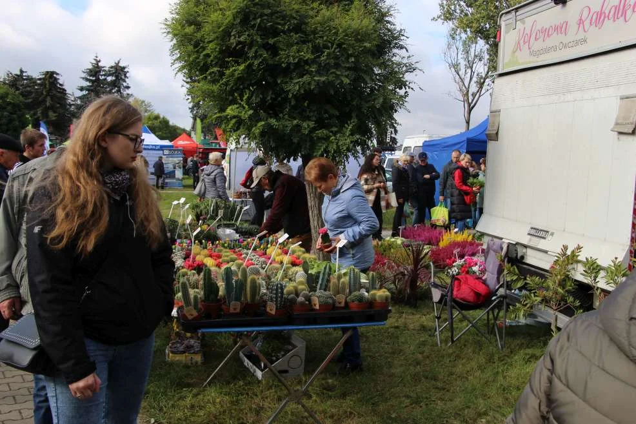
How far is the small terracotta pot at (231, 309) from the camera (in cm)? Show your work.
Edges: (221, 308), (243, 308)
Actual size: about 13.0 cm
Apparent size = 243 - 221 = 22 px
Focal length: about 570 px
Depth = focal length * actual size / apparent size = 570 * 13.0 / 22 = 336.8 cm
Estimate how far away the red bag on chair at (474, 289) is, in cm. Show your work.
Edges: (452, 289), (490, 289)
Actual size: about 34.2 cm
Apparent size = 490 - 452 = 38 px
Depth = focal length * actual size / apparent size = 570 * 34.2 / 38 = 513.0 cm
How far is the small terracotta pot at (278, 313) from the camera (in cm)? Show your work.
Edges: (267, 313), (287, 313)
Actual size: about 12.3 cm
Apparent size = 287 - 267 = 20 px
Depth = focal length * actual size / apparent size = 570 * 12.3 / 20 = 350.6 cm
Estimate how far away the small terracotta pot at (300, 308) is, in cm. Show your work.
Edges: (291, 309), (310, 307)
Actual size: about 11.8 cm
Apparent size = sqrt((310 - 291)^2 + (309 - 307)^2) = 19 px
Depth = focal length * actual size / apparent size = 570 * 11.8 / 19 = 354.0 cm
